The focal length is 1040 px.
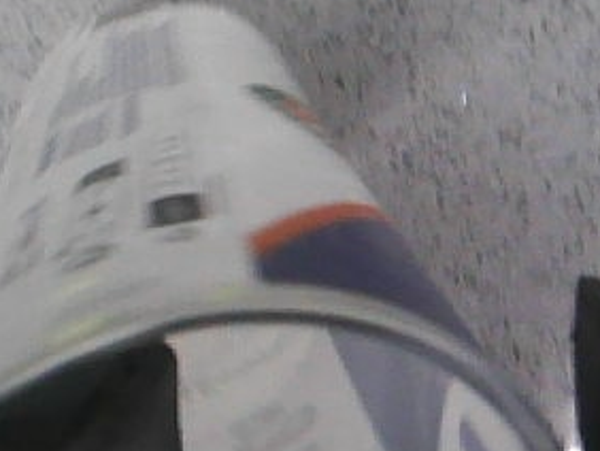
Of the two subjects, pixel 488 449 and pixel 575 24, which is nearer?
pixel 488 449

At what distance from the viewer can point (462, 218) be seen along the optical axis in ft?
0.970

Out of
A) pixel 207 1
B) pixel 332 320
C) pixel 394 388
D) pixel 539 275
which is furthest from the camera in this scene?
pixel 207 1

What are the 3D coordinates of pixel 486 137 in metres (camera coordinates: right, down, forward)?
(0.054, -0.025, 0.297)

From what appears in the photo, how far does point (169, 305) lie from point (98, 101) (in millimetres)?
105

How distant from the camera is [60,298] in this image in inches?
4.32

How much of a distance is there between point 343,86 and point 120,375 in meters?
0.214

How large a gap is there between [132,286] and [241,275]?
11 millimetres

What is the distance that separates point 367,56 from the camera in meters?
0.304

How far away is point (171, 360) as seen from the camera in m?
0.110

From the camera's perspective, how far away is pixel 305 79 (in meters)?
0.305

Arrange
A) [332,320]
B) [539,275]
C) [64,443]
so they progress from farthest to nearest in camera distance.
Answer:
[539,275] > [332,320] > [64,443]

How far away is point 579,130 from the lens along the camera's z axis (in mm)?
293

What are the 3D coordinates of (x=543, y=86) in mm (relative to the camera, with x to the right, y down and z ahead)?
(70, -40, 295)

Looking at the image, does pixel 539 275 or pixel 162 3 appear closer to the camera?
pixel 539 275

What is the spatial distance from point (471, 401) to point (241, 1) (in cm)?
20.4

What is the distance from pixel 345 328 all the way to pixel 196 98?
0.086m

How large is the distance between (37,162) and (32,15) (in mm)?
163

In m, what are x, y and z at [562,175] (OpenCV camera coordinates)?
(0.075, -0.014, 0.292)

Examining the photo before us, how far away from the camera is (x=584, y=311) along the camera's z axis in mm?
121

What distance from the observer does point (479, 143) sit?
297mm

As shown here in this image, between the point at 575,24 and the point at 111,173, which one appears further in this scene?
the point at 575,24

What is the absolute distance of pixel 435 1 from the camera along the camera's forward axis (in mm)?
303
